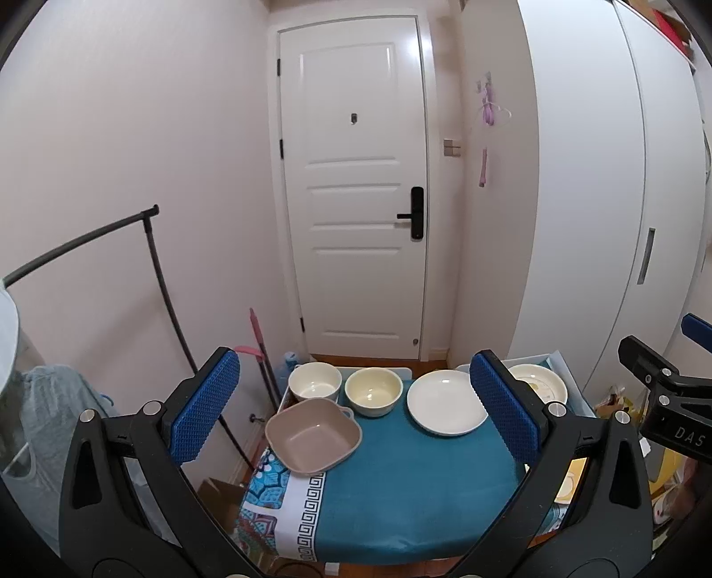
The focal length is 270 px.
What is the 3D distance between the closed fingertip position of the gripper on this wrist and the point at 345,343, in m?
1.437

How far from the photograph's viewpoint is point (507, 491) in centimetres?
28.6

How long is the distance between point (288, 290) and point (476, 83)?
1.390 m

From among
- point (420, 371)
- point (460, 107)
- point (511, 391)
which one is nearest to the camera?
point (511, 391)

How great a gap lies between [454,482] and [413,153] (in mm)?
1284

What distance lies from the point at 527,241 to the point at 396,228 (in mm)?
775

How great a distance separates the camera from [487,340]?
0.835 metres

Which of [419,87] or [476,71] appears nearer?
[476,71]

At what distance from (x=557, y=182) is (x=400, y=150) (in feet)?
2.855

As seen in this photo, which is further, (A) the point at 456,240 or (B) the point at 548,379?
(A) the point at 456,240

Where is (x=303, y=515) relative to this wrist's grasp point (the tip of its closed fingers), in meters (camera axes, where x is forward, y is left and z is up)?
(0.161, 0.073, -0.301)

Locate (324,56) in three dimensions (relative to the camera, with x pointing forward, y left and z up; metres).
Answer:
(1.071, 0.156, 1.230)

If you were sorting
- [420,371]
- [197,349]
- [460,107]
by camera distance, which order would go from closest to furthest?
[197,349], [460,107], [420,371]

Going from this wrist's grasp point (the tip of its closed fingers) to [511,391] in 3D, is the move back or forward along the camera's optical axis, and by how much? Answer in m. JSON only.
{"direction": "back", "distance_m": 0.059}

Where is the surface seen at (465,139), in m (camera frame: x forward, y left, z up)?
(1.106, -0.540, 0.710)

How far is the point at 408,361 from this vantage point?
1516 mm

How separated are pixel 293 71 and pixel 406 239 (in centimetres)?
112.3

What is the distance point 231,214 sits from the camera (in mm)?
950

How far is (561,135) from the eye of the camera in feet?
1.376

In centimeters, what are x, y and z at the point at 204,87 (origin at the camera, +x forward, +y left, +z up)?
(65.3, 51.8, 69.0)

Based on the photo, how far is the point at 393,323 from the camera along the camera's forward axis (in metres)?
1.446

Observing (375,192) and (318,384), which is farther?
(375,192)

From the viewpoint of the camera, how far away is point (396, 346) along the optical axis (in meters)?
1.505

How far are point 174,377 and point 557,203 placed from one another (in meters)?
1.115

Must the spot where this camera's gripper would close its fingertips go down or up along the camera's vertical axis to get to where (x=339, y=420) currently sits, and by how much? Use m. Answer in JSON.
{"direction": "down", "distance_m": 0.205}

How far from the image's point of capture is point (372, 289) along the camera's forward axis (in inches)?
55.05

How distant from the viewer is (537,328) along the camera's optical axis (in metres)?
0.591
